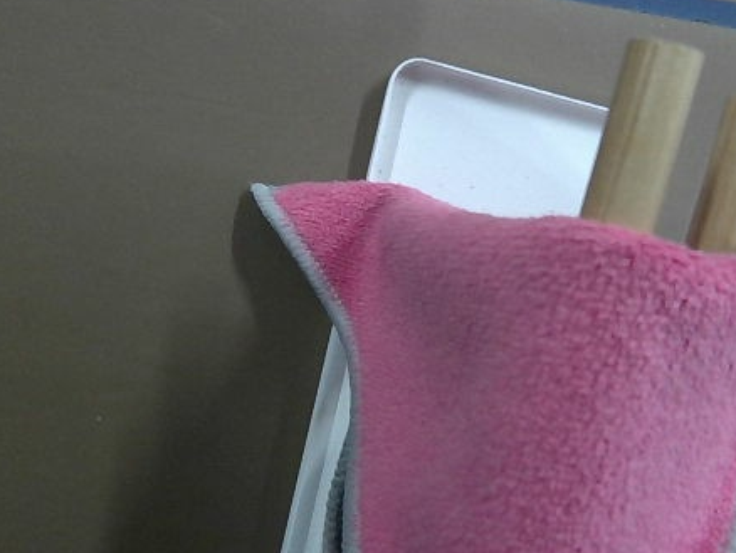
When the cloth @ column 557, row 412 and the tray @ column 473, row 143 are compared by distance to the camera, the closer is the cloth.
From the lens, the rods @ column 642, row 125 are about 5.9 in away.
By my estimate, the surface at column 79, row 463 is 11.3 in from the camera.
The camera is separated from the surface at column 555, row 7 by 11.1 in.
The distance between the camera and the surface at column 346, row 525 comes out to 7.8 in.
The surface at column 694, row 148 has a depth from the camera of 11.7 in.
